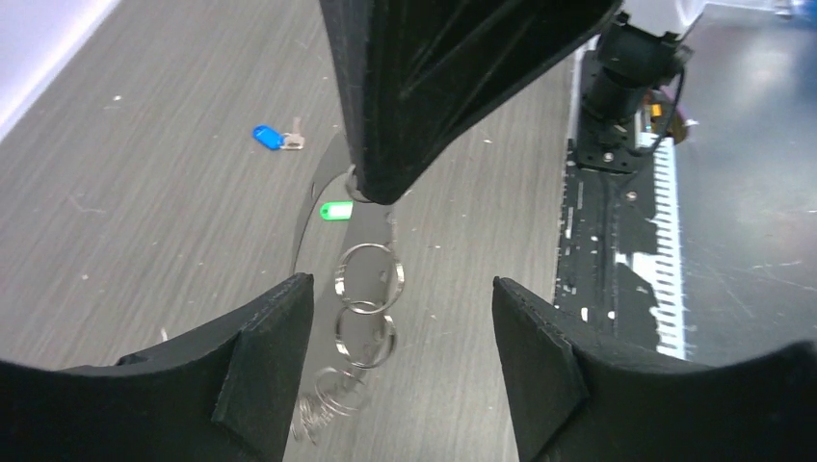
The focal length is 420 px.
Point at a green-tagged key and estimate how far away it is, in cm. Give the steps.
Position in the image: (335, 211)
Edges: (320, 211), (351, 211)
Apparent size = 351 - 320 = 31 px
Physical size: about 3.5 cm
Depth = focal length * physical size / apparent size = 420 * 3.5 / 31 = 47.4 cm
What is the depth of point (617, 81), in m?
0.473
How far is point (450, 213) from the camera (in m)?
0.474
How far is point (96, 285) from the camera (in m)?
0.440
